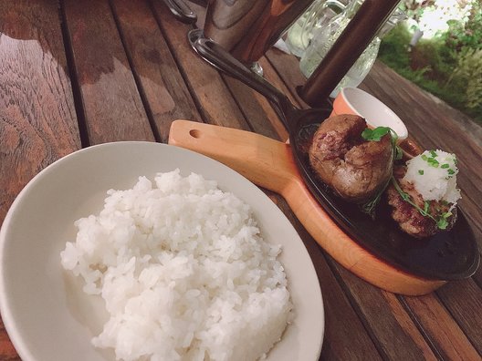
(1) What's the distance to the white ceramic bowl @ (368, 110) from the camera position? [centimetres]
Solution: Approximately 60.4 cm.
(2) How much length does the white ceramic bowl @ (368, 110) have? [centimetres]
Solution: Approximately 7.7 cm.
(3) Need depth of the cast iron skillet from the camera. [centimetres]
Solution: Approximately 47.8 cm.
